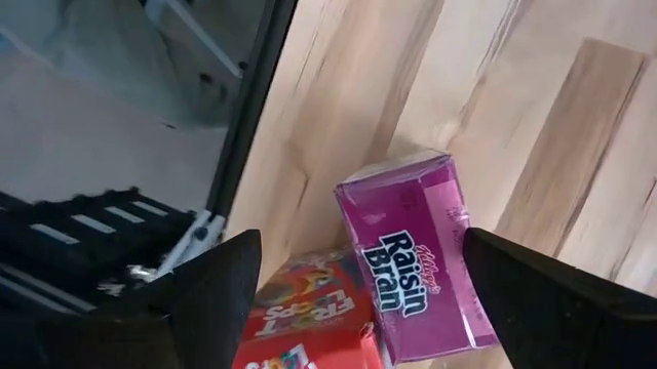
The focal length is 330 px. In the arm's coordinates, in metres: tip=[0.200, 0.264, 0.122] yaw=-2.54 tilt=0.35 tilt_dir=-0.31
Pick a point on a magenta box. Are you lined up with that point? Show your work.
Magenta box: at (417, 255)
Spot straight below the gripper: (369, 236)
Offset right in the image: about 0.015 m
Offset up in the image: about -0.006 m
Image right, in the arm's axes = (cos(yaw), sin(yaw)) = (cos(-2.54), sin(-2.54)) = (-0.824, -0.566)
Image up, in the arm's axes = (-sin(yaw), cos(yaw)) = (0.566, -0.824)
Move = offset right * image right + offset up * image up = 0.015 * (-0.824, -0.566) + (-0.006) * (0.566, -0.824) = (-0.016, -0.004) m
Target = tip + move = (0.200, 0.264) + (-0.016, -0.004) = (0.184, 0.260) m
Distance to move = sqrt((-0.016)^2 + (-0.004)^2) = 0.016 m
Lined up (within 0.02 m)? 0.016 < 0.02, so yes
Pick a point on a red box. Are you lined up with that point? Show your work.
Red box: at (307, 328)
Spot straight below the gripper: (369, 236)
Offset right in the image: about -0.026 m
Offset up in the image: about -0.041 m
Image right, in the arm's axes = (cos(yaw), sin(yaw)) = (cos(-2.54), sin(-2.54)) = (-0.824, -0.566)
Image up, in the arm's axes = (-sin(yaw), cos(yaw)) = (0.566, -0.824)
Move = offset right * image right + offset up * image up = -0.026 * (-0.824, -0.566) + (-0.041) * (0.566, -0.824) = (-0.002, 0.049) m
Target = tip + move = (0.200, 0.264) + (-0.002, 0.049) = (0.198, 0.313) m
Distance to move = sqrt((-0.002)^2 + 0.049^2) = 0.049 m
Lined up (within 0.02 m)? 0.049 >= 0.02, so no
